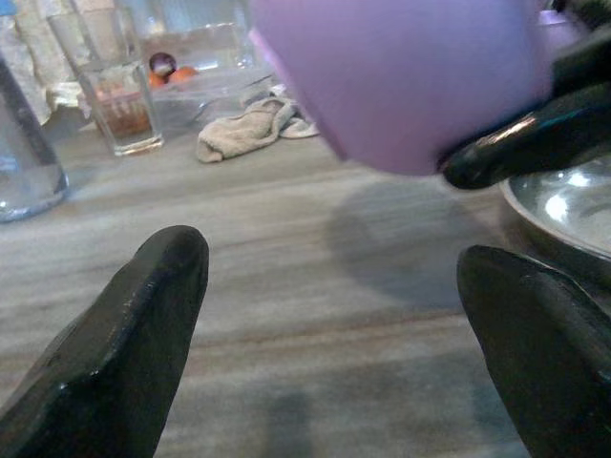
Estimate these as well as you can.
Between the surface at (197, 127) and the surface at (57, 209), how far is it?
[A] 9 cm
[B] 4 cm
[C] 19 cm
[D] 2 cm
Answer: C
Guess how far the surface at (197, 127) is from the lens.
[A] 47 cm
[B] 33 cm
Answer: A
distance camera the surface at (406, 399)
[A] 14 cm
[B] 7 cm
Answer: A
